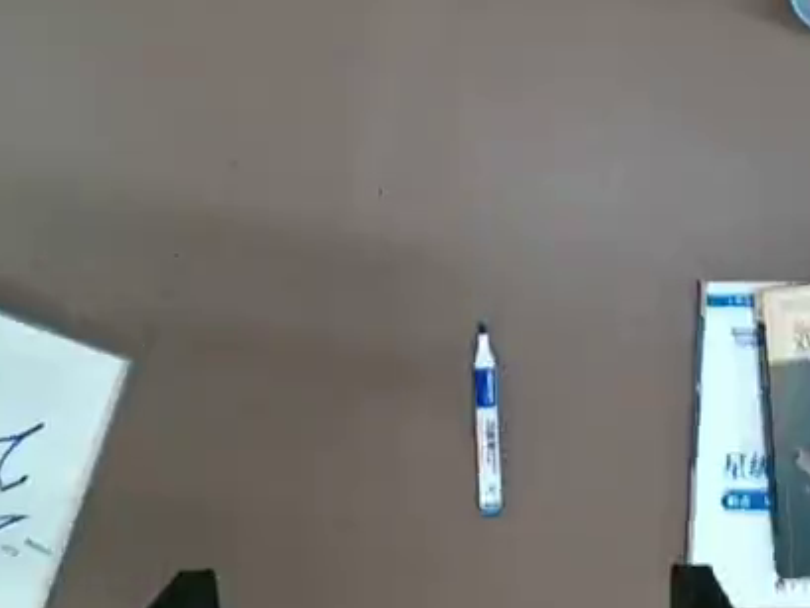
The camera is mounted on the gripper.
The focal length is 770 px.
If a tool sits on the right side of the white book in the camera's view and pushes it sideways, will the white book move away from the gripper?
no
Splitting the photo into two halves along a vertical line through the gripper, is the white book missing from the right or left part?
left
